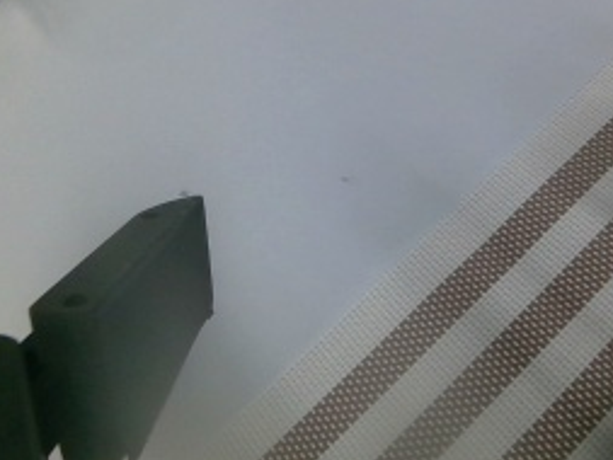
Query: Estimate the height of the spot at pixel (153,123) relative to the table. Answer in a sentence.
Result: Its height is 0 centimeters.
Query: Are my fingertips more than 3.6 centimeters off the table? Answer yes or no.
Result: Yes
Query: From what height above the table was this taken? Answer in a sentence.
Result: It's 17 centimeters up.
